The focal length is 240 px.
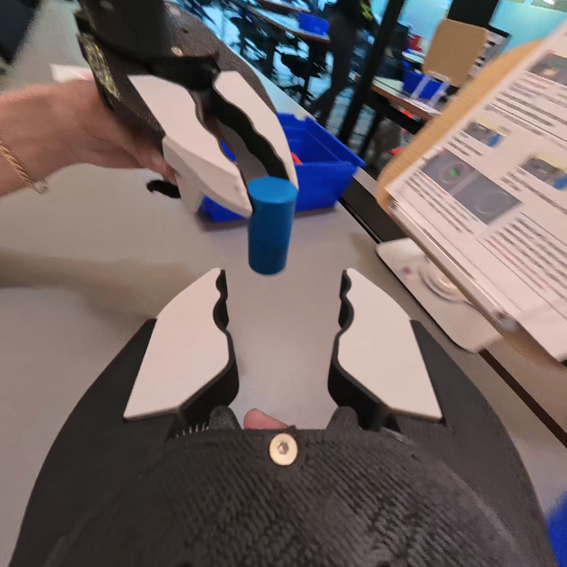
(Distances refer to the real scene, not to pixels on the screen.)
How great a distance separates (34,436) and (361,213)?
57.1cm

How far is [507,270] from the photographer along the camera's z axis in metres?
0.260

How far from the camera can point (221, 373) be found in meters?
0.070

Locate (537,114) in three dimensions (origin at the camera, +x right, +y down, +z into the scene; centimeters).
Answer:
(28.3, -18.8, 26.4)

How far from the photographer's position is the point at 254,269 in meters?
0.172

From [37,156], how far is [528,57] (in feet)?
1.685

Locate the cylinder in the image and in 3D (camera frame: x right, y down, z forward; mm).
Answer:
(270,227), at (-8, -33, 142)

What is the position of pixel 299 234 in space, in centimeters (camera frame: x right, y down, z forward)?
(2.8, -8.8, 43.0)

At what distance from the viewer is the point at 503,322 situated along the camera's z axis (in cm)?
25.2

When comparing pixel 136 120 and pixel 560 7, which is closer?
pixel 136 120

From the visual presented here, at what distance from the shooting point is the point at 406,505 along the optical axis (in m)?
0.042

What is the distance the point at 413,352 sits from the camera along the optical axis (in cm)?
7.7

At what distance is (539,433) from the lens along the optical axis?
29.1 cm

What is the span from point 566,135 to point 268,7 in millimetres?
4588

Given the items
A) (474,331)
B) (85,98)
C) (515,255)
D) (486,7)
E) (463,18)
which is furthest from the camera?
(463,18)

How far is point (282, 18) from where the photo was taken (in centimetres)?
298.3

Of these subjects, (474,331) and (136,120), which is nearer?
(136,120)

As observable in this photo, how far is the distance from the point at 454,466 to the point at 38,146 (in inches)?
11.68
